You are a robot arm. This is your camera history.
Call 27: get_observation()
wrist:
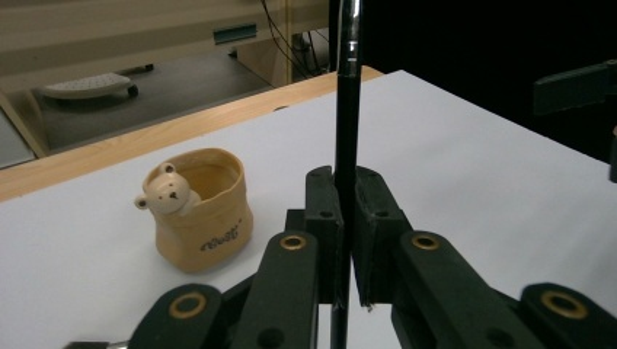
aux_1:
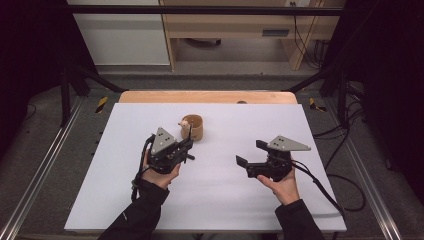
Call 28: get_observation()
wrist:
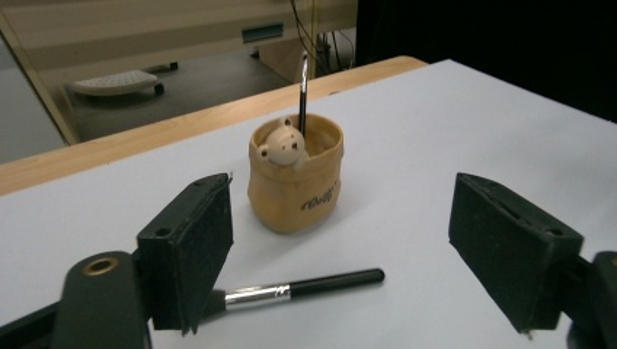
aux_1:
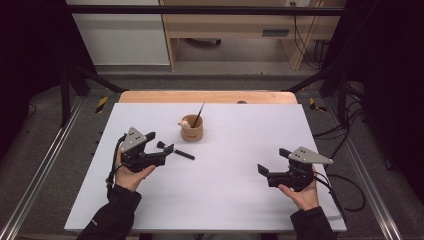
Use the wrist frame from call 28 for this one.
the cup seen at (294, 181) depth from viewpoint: 9.4 in
